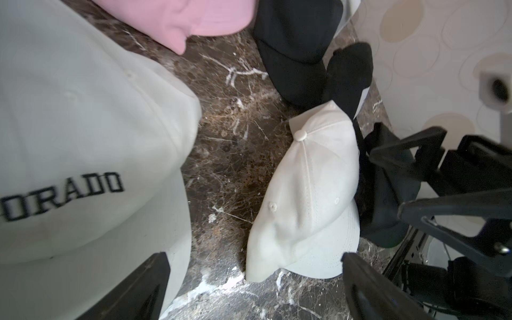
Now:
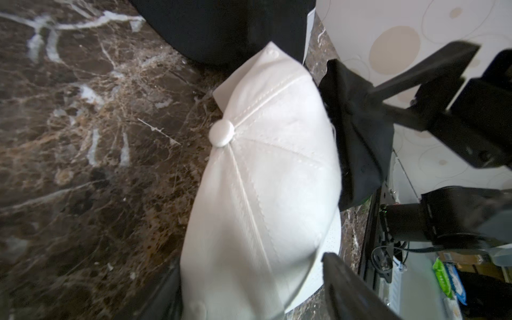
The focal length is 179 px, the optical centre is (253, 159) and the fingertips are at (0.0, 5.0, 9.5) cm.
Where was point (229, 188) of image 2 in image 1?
[299, 158]
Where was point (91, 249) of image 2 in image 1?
[225, 168]
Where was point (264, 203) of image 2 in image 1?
[315, 168]
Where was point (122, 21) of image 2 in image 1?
[258, 74]
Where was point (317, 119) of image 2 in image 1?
[349, 142]
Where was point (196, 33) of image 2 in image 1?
[292, 86]
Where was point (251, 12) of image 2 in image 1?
[328, 83]
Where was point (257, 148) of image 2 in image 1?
[316, 145]
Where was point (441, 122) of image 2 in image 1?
[433, 177]
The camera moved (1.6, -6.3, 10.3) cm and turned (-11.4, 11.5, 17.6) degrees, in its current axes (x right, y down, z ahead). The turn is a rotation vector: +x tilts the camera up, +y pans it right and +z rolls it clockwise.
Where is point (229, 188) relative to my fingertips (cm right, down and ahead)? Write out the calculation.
Match in image 1: (299, 158)
Lens distortion: small
Corrected for the turn = (299, 158) rotated by (11.4, -11.5, -17.6) degrees = (255, 114)
Parallax in y = 114 - 188 = -74 px
Pixels from centre = 114 - 159 = -45 px
Depth = (focal length * move down - pixels from centre * move ahead) / parallax = (179 * (-6.3) - (-45) * 10.3) / (-74) = (-1127.7 - (-463.5)) / (-74) = -664.2 / (-74) = 9.0 cm
Right of the camera = (x - centre x) * depth / focal length = (229 - 253) * 9.0 / 179 = -1.2 cm
Down from the camera = (y - centre y) * depth / focal length = (188 - 159) * 9.0 / 179 = 1.5 cm
From the fingertips = (right, down, depth) - fingertips = (-1.2, 1.5, 9.0) - (0.0, 5.0, 9.5) = (-1.2, -3.5, -0.5) cm
Would closing now pinch that exact spot? no
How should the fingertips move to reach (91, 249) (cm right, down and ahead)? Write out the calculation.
Match in image 1: (225, 168)
Lens distortion: small
Corrected for the turn = (225, 168) rotated by (11.4, -11.5, -17.6) degrees = (185, 146)
Parallax in y = 146 - 249 = -103 px
Pixels from centre = 146 - 159 = -13 px
Depth = (focal length * move down - pixels from centre * move ahead) / parallax = (179 * (-6.3) - (-13) * 10.3) / (-103) = (-1127.7 - (-133.9)) / (-103) = -993.8 / (-103) = 9.6 cm
Right of the camera: about -8.7 cm
Down from the camera: about 4.6 cm
From the fingertips = (right, down, depth) - fingertips = (-8.7, 4.6, 9.6) - (0.0, 5.0, 9.5) = (-8.7, -0.4, 0.1) cm
Would closing now pinch that exact spot? no
